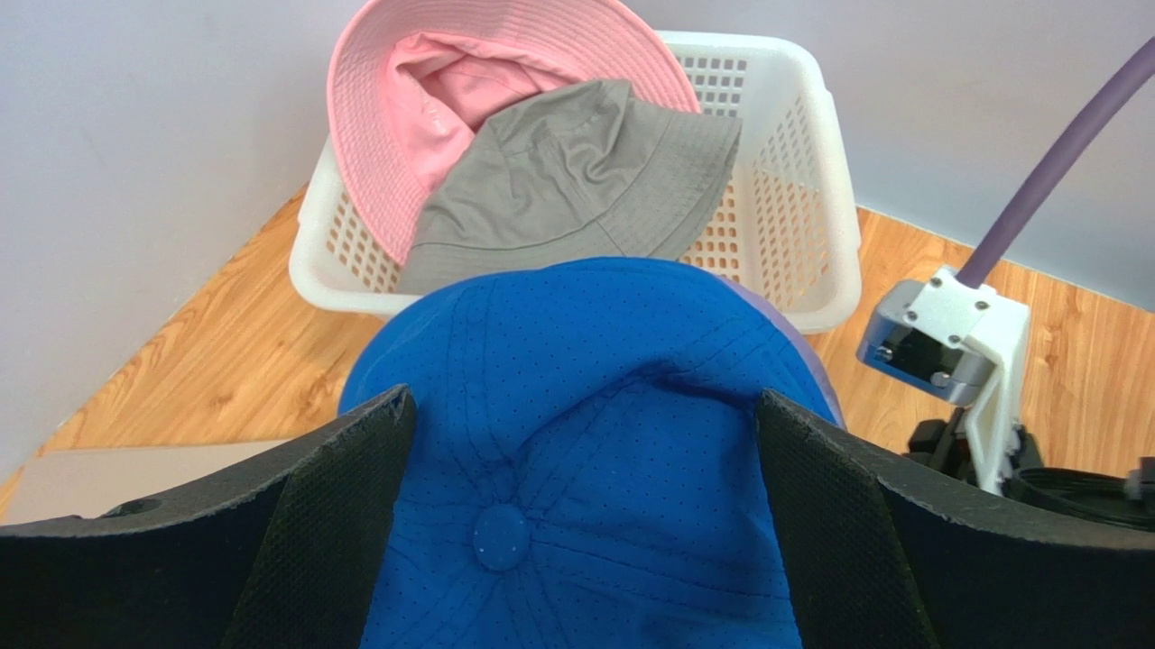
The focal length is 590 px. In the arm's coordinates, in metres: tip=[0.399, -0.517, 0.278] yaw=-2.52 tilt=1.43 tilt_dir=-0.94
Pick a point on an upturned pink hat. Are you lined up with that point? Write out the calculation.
Upturned pink hat: pixel (407, 81)
Spot straight below the gripper: (582, 404)
Gap right in the image ≈ -0.140 m
Gap up in the image ≈ 0.315 m
Image right, in the arm's axes = (cos(yaw), sin(yaw)) = (cos(-2.52), sin(-2.52)) = (-0.813, -0.582)
Image up, in the arm's axes = (-sin(yaw), cos(yaw)) = (0.582, -0.813)
Move = gap right × image right + gap up × image up = -0.140 × (-0.813, -0.582) + 0.315 × (0.582, -0.813) = (0.297, -0.175) m
New position = tip + move = (0.399, -0.517) + (0.297, -0.175) = (0.696, -0.692) m
Length of the move = √(0.297² + (-0.175)²) = 0.345 m
Lined up (within 0.02 m)? 0.345 ≥ 0.02, so no
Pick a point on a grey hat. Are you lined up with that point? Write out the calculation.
Grey hat: pixel (583, 176)
Spot straight below the gripper: (582, 404)
Gap right in the image ≈ -0.013 m
Gap up in the image ≈ 0.285 m
Image right, in the arm's axes = (cos(yaw), sin(yaw)) = (cos(-2.52), sin(-2.52)) = (-0.813, -0.582)
Image up, in the arm's axes = (-sin(yaw), cos(yaw)) = (0.582, -0.813)
Move = gap right × image right + gap up × image up = -0.013 × (-0.813, -0.582) + 0.285 × (0.582, -0.813) = (0.176, -0.224) m
New position = tip + move = (0.399, -0.517) + (0.176, -0.224) = (0.575, -0.741) m
Length of the move = √(0.176² + (-0.224)²) = 0.285 m
Lined up (within 0.02 m)? 0.285 ≥ 0.02, so no
